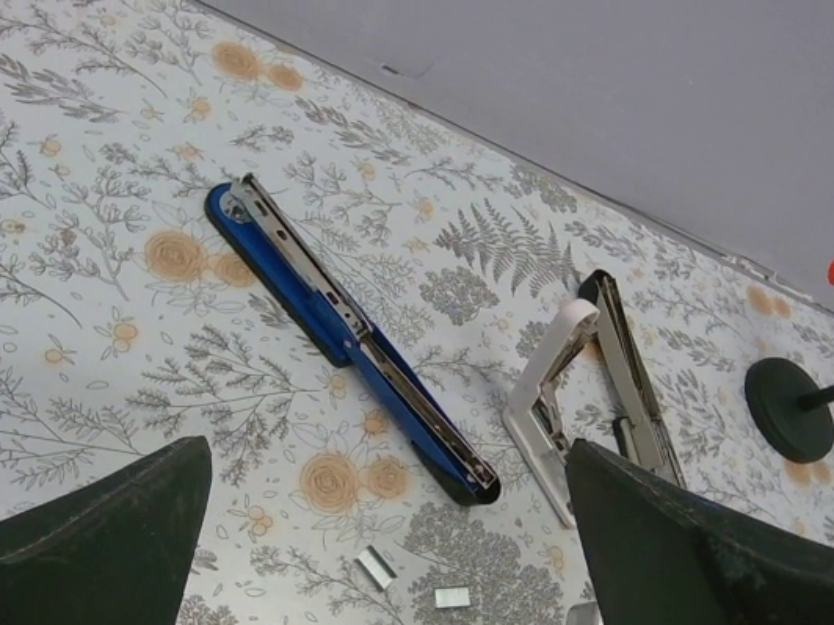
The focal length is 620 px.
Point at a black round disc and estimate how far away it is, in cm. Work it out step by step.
Location: (803, 434)
Edges: (763, 359), (814, 461)
Apparent size = sqrt((814 - 763)**2 + (461 - 359)**2) = 114 px
Actual size ~ 11.3 cm
Depth = focal length * actual size / apparent size = 620 * 11.3 / 114 = 61.5 cm
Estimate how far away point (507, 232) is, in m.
0.562
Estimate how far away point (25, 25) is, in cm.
42.8
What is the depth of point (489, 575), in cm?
41.8
